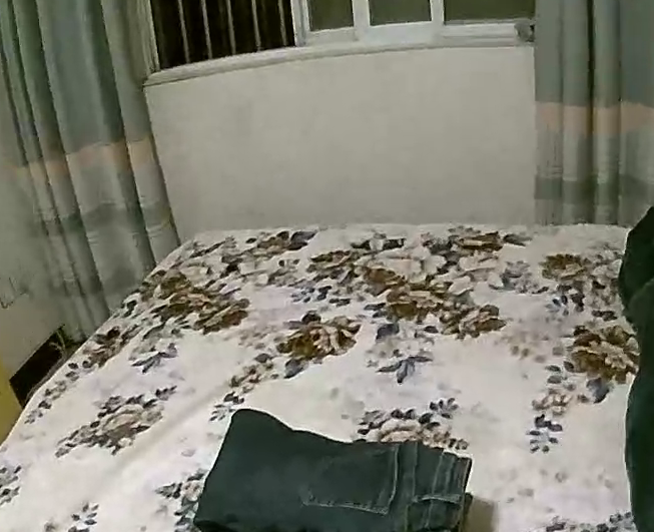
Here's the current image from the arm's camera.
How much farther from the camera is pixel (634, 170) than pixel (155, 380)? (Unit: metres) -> approximately 0.4 meters
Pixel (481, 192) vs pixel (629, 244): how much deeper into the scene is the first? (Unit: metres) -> approximately 0.8 meters
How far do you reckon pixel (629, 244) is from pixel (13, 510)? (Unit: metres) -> approximately 1.3 meters
